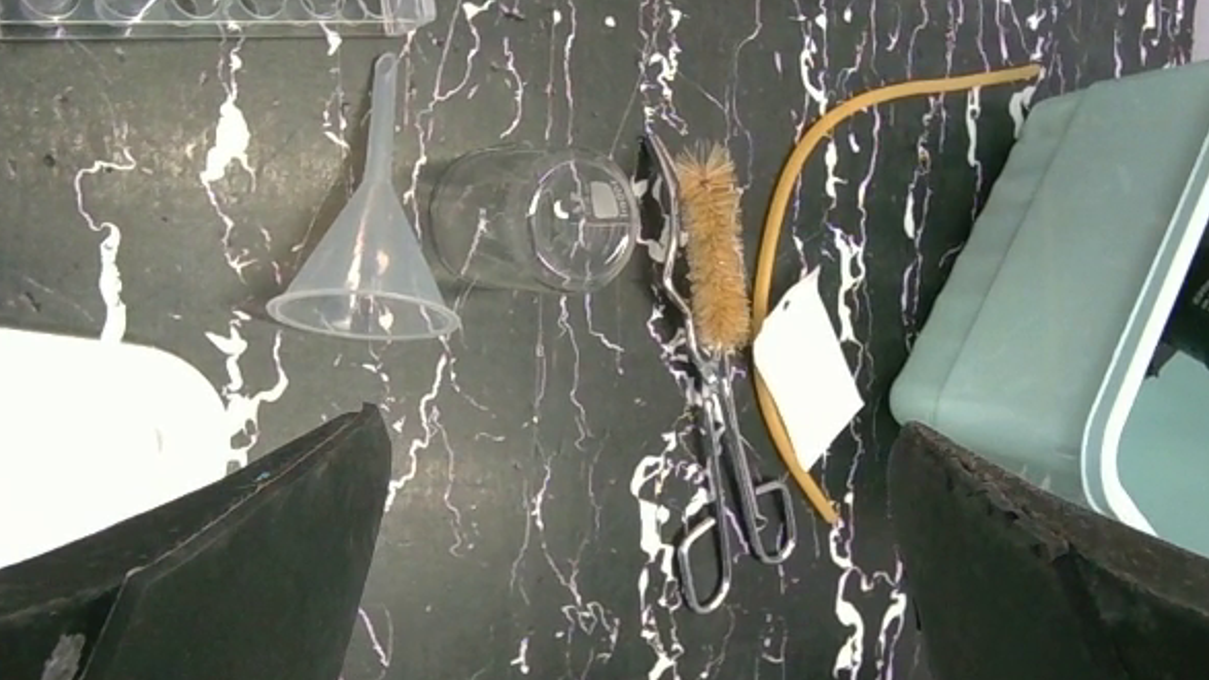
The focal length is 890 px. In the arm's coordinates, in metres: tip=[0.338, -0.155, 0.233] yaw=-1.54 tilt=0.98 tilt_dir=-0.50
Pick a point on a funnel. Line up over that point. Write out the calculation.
Funnel: pixel (361, 293)
Going straight down, the gripper lands at: (278, 329)
Offset right in the picture ≈ 0.020 m
Offset up in the picture ≈ 0.013 m
Picture right, in the arm's axes = (cos(yaw), sin(yaw)) = (cos(-1.54), sin(-1.54)) = (0.031, -1.000)
Picture up, in the arm's axes = (-sin(yaw), cos(yaw)) = (1.000, 0.031)
Move = offset right × picture right + offset up × picture up = 0.020 × (0.031, -1.000) + 0.013 × (1.000, 0.031) = (0.014, -0.020) m
New position = tip + move = (0.338, -0.155) + (0.014, -0.020) = (0.352, -0.175) m
Distance to move = √(0.014² + (-0.020)²) = 0.024 m
Already lined up (within 0.02 m)? 0.024 ≥ 0.02, so no
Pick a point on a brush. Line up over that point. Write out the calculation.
Brush: pixel (707, 167)
Going straight down, the gripper lands at: (278, 329)
Offset right in the picture ≈ 0.169 m
Offset up in the picture ≈ 0.065 m
Picture right, in the arm's axes = (cos(yaw), sin(yaw)) = (cos(-1.54), sin(-1.54)) = (0.031, -1.000)
Picture up, in the arm's axes = (-sin(yaw), cos(yaw)) = (1.000, 0.031)
Move = offset right × picture right + offset up × picture up = 0.169 × (0.031, -1.000) + 0.065 × (1.000, 0.031) = (0.070, -0.167) m
New position = tip + move = (0.338, -0.155) + (0.070, -0.167) = (0.408, -0.322) m
Distance to move = √(0.070² + (-0.167)²) = 0.181 m
Already lined up (within 0.02 m)? 0.181 ≥ 0.02, so no
